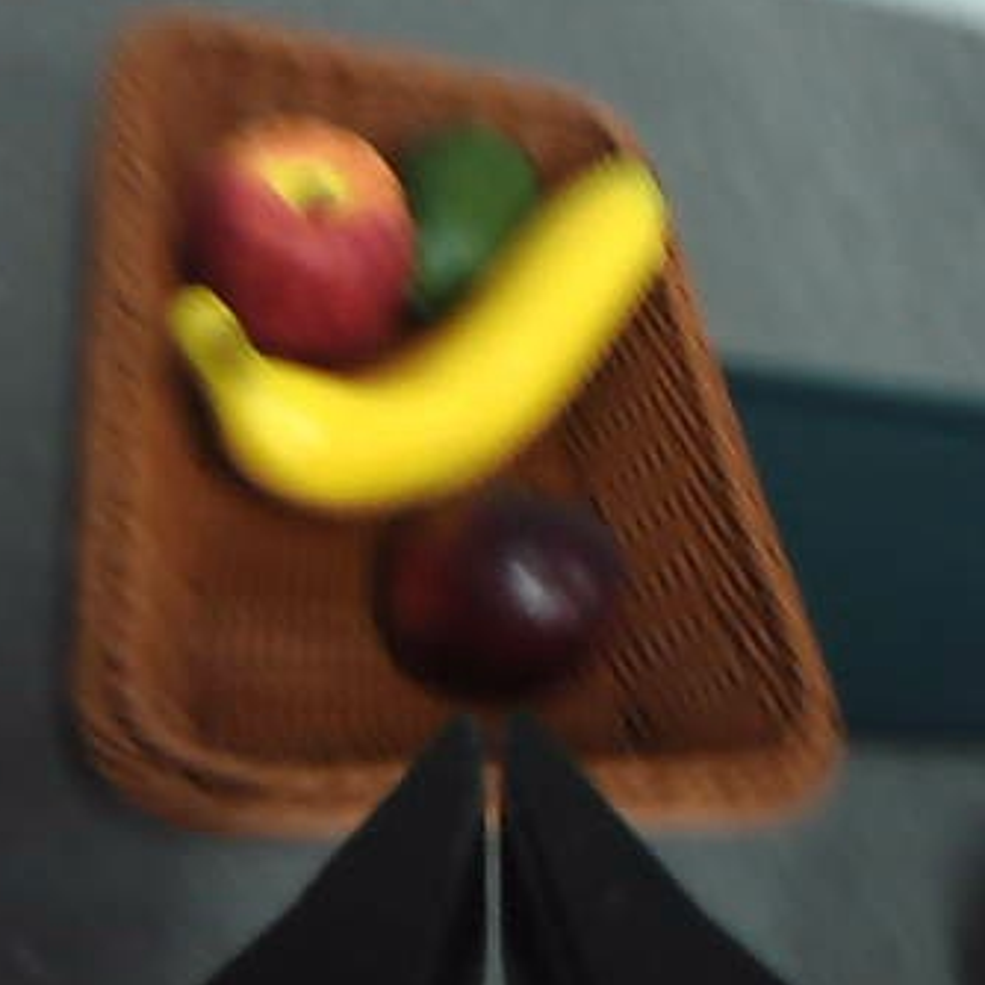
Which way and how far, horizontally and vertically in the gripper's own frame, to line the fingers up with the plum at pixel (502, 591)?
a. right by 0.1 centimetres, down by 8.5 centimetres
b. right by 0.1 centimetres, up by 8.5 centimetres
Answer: a. right by 0.1 centimetres, down by 8.5 centimetres
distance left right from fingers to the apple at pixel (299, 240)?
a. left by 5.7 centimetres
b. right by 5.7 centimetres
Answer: a. left by 5.7 centimetres
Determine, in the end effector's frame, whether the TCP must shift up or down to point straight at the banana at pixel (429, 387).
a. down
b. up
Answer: a. down
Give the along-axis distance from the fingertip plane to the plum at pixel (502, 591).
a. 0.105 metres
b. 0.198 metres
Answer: b. 0.198 metres
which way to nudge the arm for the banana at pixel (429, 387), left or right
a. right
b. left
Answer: b. left
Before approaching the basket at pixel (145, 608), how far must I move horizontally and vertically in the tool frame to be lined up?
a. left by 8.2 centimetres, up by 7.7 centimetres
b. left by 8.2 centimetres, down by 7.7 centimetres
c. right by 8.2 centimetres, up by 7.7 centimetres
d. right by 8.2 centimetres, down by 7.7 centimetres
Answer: b. left by 8.2 centimetres, down by 7.7 centimetres
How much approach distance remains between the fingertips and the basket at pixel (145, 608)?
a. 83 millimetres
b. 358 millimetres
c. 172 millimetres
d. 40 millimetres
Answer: c. 172 millimetres
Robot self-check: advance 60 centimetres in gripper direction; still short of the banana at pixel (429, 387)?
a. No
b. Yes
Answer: a. No
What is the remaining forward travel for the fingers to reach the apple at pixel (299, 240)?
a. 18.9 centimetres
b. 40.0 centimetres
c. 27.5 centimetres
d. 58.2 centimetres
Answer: c. 27.5 centimetres
